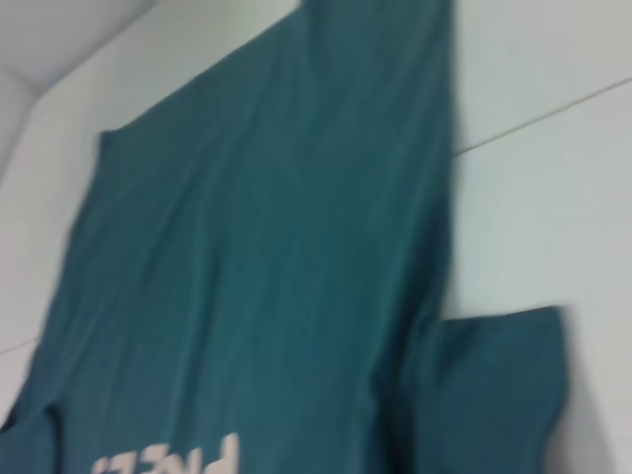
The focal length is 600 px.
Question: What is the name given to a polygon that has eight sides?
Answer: A polygon that has eight sides is called an octagon.

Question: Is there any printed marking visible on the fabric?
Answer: Yes, part of a pale printed marking is visible on the fabric.

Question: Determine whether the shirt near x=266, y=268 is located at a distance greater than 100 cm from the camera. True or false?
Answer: False

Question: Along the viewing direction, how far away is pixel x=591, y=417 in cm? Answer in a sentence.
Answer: The camera sees pixel x=591, y=417 at a depth of 27.7 cm.

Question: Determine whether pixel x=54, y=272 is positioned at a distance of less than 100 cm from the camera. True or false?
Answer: True

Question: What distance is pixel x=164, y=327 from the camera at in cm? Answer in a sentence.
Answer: Pixel x=164, y=327 appears at a camera distance of 53.4 cm.

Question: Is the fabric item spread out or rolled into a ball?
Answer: The fabric item is spread out, with some creases and wrinkles.

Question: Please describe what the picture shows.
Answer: The picture shows a somewhat blurry view of a dark teal garment, apparently a shirt, with partial pale lettering, lying on a white surface with thin seams.

